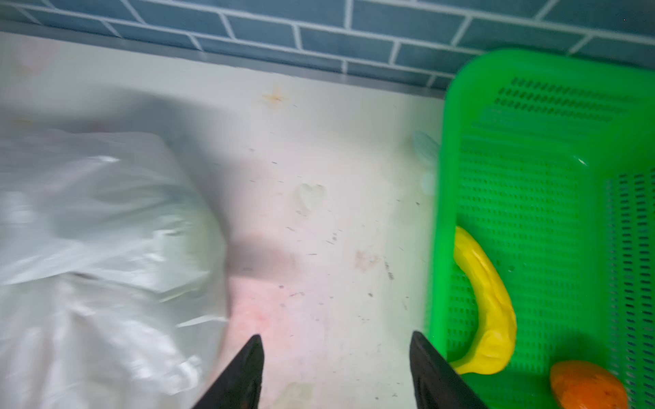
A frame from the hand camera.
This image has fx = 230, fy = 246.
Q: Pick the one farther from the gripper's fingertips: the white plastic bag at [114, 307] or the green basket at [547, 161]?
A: the green basket
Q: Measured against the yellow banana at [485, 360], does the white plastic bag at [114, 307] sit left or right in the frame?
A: left
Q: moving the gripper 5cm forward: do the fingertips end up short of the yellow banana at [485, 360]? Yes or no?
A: yes
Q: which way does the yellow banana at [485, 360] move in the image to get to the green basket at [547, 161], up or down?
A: up
